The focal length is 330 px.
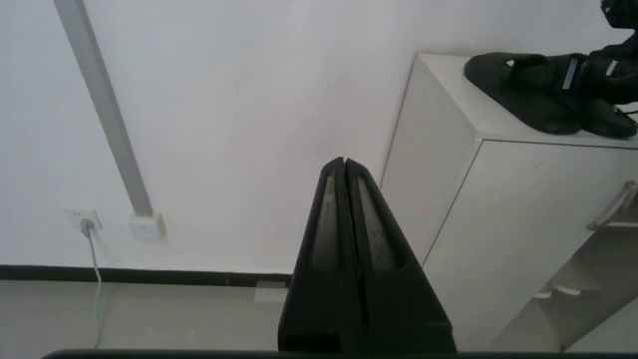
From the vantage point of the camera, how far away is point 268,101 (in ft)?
1.904

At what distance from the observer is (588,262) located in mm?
702

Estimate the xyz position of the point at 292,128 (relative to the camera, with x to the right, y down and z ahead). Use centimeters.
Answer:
(-4.7, -10.4, 61.6)

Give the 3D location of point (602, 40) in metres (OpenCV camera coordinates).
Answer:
(0.471, -0.235, 0.532)

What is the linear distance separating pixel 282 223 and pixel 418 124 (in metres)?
0.408

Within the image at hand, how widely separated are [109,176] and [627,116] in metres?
0.847

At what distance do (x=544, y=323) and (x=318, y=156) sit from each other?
717 mm

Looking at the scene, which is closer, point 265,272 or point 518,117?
point 518,117

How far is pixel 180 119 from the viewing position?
598 mm

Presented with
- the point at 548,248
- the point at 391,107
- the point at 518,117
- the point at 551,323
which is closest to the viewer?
the point at 518,117

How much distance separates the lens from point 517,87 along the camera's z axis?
385mm

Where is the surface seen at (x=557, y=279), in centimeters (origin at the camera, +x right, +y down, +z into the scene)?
(48.9, 19.7, 65.3)

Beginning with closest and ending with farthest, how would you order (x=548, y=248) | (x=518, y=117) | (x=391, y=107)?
1. (x=518, y=117)
2. (x=548, y=248)
3. (x=391, y=107)

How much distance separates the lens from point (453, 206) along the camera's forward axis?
389 mm

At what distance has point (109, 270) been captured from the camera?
0.873 meters

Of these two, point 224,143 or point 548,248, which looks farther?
point 224,143

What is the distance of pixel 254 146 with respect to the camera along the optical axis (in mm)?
638

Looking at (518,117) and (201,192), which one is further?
(201,192)

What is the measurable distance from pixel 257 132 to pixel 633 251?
0.748 m

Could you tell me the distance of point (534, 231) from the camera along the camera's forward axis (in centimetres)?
43.3

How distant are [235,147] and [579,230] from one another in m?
0.572

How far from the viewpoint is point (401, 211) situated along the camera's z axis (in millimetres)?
575

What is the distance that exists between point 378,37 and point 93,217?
2.406 feet
